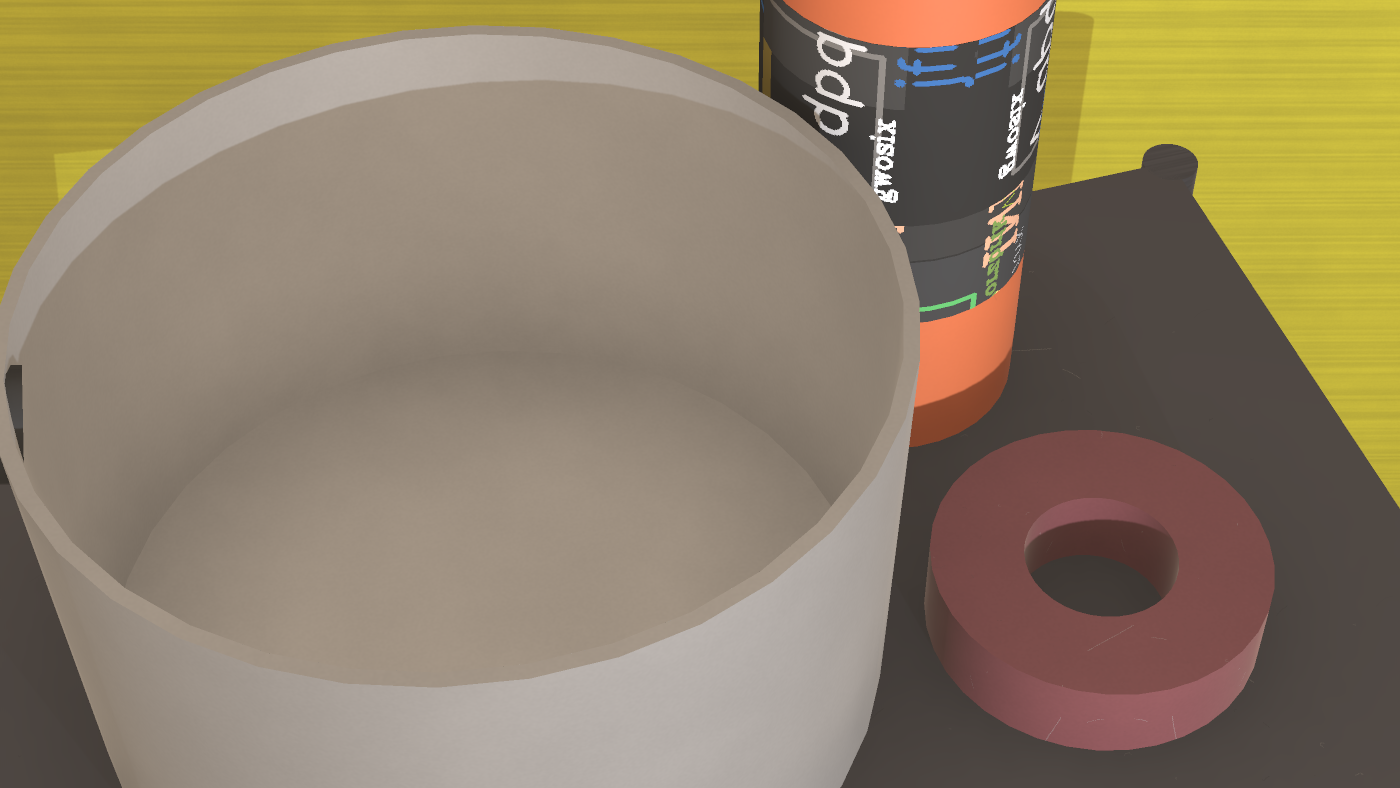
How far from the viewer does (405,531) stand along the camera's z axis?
0.530 m

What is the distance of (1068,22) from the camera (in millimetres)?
922

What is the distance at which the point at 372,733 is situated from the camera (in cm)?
39.9

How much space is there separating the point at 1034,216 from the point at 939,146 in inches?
4.85

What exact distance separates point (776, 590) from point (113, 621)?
11.1 cm

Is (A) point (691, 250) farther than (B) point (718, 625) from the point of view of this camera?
Yes

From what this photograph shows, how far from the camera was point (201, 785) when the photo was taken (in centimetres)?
43.4

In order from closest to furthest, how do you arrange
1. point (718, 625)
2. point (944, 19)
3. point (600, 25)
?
point (718, 625), point (944, 19), point (600, 25)

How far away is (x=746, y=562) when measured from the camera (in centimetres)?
52.3

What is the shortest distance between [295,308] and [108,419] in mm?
56

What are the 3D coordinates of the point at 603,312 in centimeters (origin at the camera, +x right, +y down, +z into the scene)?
(-2.2, -1.9, 55.4)

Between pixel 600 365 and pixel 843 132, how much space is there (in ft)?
0.339

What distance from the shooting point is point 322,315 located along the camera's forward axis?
0.544m

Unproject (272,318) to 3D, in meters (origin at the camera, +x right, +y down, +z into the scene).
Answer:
(-0.094, -0.017, 0.536)

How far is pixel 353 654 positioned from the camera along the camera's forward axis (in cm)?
50.7

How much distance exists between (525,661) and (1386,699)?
178 millimetres

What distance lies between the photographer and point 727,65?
936 millimetres

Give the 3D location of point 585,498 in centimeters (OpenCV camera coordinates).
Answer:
(-2.5, 2.3, 53.6)

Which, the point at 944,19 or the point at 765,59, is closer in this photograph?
the point at 944,19

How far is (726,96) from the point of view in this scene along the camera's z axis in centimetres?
49.3

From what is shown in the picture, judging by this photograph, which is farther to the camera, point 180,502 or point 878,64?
point 180,502

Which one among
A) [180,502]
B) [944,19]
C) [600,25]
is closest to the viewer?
[944,19]
